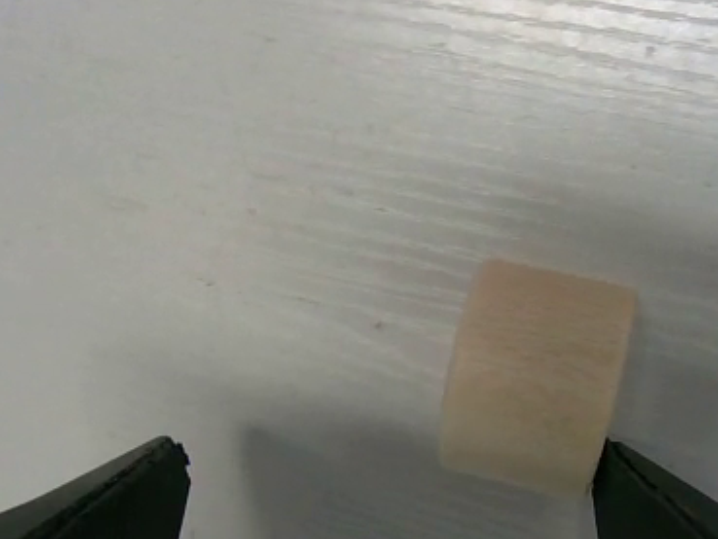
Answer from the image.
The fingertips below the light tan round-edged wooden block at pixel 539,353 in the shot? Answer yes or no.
Yes.

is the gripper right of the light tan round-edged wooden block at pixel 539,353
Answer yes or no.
No.

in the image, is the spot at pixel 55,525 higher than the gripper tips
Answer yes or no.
No.

